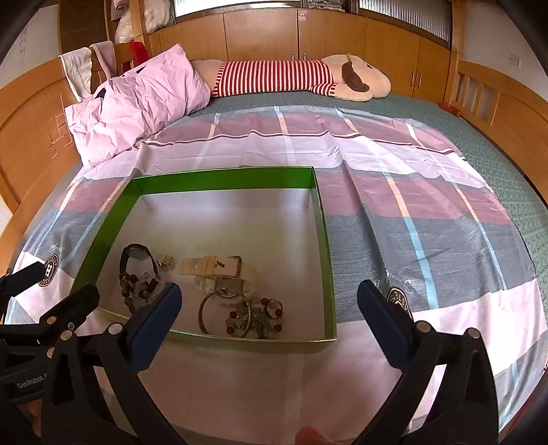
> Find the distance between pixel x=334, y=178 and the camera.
About 35.7 cm from the camera.
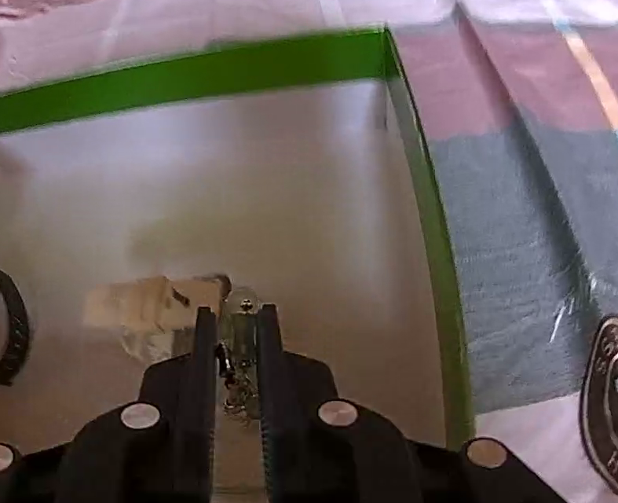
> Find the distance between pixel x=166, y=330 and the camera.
About 17.2 cm from the camera.
